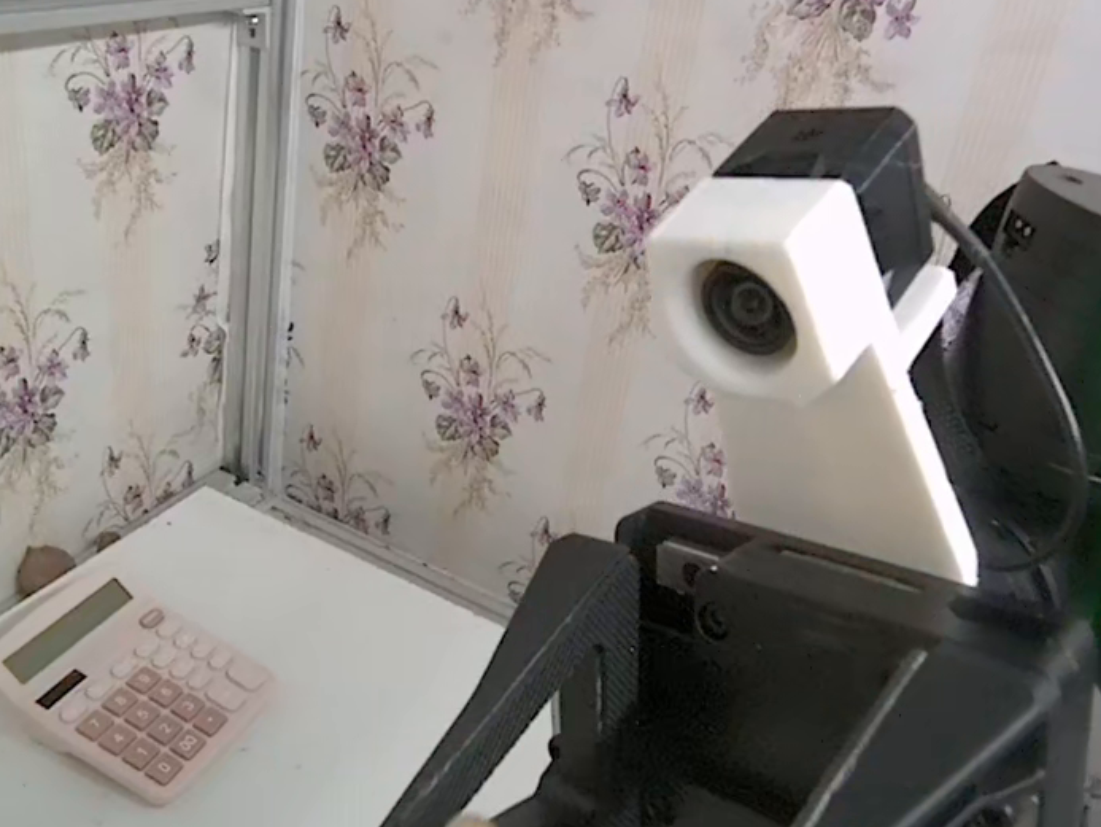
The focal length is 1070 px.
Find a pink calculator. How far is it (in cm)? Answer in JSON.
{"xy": [124, 683], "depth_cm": 67.6}
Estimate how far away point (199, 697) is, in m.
0.685
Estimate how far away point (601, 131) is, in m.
0.776
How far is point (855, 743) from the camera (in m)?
0.170
